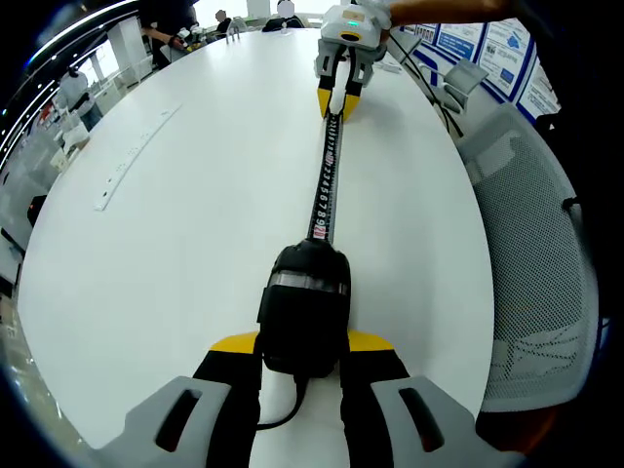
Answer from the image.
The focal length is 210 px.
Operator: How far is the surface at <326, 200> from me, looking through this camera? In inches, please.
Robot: About 8.4 in from the camera.
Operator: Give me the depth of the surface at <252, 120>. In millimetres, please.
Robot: Maybe 292 mm.
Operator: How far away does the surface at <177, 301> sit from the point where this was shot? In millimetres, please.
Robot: Approximately 168 mm.
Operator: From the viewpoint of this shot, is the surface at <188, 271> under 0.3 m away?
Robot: yes
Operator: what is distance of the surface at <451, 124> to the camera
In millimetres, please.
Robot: Estimated at 1648 mm.
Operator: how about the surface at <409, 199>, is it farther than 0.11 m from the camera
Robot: yes
